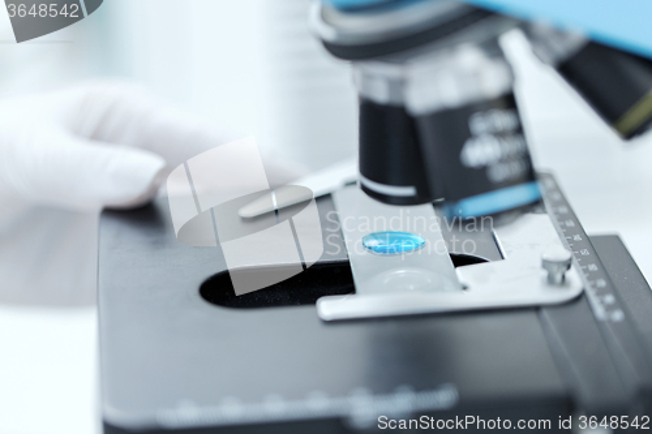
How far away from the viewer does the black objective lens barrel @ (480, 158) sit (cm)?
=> 22.2 cm
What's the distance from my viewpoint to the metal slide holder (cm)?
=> 28.2 cm
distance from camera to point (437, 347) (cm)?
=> 24.7 cm
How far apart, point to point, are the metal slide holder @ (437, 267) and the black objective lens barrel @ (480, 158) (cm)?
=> 6.6 cm
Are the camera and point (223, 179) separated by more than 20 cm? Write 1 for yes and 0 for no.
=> 1
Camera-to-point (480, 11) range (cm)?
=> 21.6 cm
